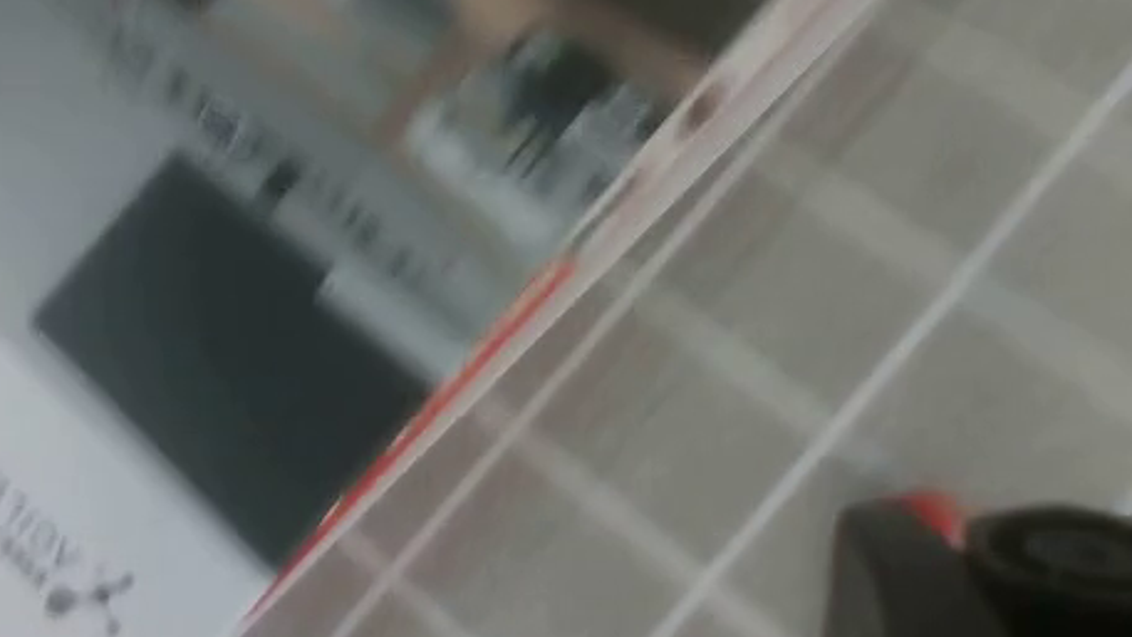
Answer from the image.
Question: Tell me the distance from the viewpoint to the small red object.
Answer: 27.5 centimetres.

